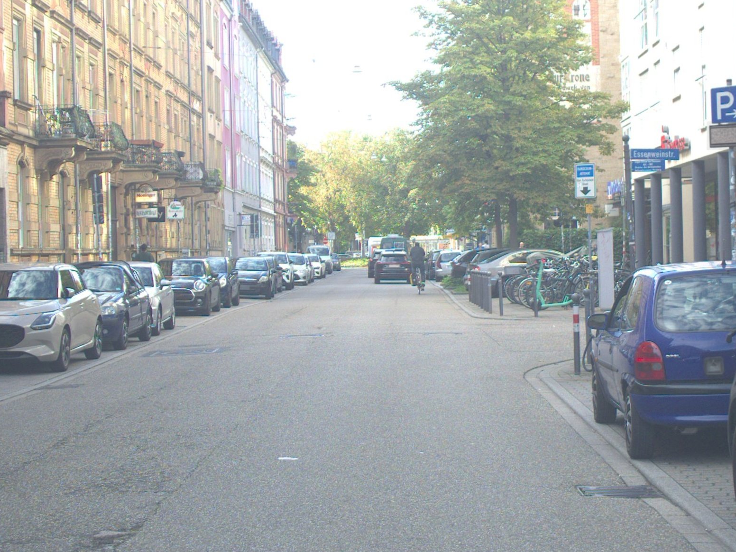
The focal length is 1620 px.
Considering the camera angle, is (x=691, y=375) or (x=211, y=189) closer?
(x=691, y=375)

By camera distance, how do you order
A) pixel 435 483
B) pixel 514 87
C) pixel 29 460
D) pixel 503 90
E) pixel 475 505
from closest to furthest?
pixel 475 505
pixel 435 483
pixel 29 460
pixel 514 87
pixel 503 90

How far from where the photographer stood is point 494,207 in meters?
65.7

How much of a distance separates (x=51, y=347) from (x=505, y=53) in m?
35.8

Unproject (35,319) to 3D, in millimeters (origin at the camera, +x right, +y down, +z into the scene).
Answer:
(-4418, 574, 21578)

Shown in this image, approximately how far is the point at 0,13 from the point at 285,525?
30.7 m

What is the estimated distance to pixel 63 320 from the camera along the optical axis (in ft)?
71.4

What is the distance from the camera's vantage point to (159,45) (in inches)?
2442

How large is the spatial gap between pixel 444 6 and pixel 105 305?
108 ft

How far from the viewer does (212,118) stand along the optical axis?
7752cm

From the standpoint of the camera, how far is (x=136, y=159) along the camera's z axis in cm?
4913

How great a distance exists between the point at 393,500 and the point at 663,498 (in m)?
1.72

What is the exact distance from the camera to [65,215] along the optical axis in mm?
43606

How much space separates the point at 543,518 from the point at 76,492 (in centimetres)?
302

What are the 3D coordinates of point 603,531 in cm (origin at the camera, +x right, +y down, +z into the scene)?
(130, 140, 894)

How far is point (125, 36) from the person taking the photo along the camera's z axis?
53.5 meters

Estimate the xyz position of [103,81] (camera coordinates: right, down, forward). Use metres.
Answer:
(-8.03, -5.86, 49.28)

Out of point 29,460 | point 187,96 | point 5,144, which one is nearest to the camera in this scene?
point 29,460

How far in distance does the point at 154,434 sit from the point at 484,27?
41376 mm

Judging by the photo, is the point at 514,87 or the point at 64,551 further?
the point at 514,87

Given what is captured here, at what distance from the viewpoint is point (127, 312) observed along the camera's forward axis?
2660cm

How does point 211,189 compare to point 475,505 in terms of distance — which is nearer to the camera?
point 475,505

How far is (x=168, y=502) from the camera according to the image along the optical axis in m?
9.82
